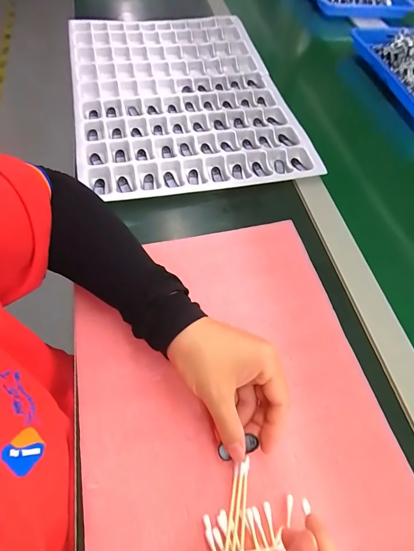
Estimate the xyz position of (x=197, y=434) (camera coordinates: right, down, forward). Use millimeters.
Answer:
(-8, 132, 261)

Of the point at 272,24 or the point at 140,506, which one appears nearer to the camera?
the point at 140,506

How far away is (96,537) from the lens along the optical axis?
0.730ft

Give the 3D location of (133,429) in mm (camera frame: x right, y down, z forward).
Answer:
(-61, 128, 260)

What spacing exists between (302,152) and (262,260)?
8.54 inches

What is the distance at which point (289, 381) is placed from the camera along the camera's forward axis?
28.7cm

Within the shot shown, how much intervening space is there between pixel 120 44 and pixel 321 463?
2.475 ft

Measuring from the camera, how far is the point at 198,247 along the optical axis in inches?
14.26

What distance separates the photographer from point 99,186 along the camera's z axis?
418 millimetres

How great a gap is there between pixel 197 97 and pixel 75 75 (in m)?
0.218

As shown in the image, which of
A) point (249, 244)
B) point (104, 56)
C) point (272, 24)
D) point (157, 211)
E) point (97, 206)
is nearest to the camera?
point (97, 206)

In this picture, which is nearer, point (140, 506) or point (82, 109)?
point (140, 506)

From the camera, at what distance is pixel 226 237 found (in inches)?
14.55

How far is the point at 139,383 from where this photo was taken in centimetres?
28.2

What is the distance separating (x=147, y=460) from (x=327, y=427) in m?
0.157

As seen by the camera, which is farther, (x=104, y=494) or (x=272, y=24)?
(x=272, y=24)

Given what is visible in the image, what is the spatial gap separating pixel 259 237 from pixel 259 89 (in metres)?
0.322

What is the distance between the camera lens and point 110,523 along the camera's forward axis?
0.745 feet

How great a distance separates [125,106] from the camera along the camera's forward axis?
51.4 cm

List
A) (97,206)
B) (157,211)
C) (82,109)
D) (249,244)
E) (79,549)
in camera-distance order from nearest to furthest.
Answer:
(79,549) < (97,206) < (249,244) < (157,211) < (82,109)

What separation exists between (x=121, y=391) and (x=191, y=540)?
0.120 m

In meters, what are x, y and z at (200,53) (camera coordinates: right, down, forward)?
(-0.013, -0.418, 0.591)

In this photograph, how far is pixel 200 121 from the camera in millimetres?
493
